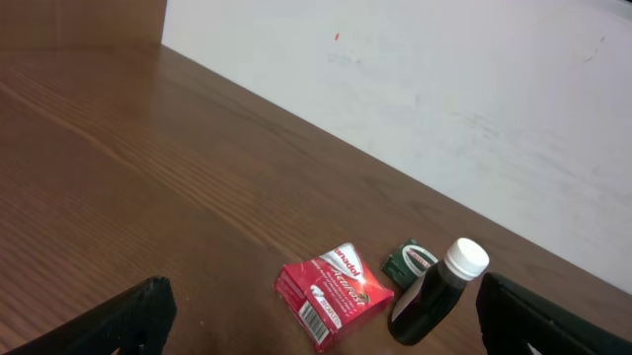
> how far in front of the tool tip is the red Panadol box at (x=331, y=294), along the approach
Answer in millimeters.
Around 127 millimeters forward.
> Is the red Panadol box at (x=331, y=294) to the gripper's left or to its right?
Right for the red Panadol box at (x=331, y=294).
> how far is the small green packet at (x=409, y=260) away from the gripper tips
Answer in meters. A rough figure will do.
0.29 meters from the fingertips.
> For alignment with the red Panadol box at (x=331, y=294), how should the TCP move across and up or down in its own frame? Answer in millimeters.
It's 11 millimeters right and 132 millimeters down.
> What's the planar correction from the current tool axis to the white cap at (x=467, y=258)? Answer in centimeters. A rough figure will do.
Go 12 centimeters right and 10 centimeters down.
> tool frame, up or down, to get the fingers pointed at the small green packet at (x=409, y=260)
Move down.
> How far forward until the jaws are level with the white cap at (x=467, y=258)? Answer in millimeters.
About 132 millimeters.
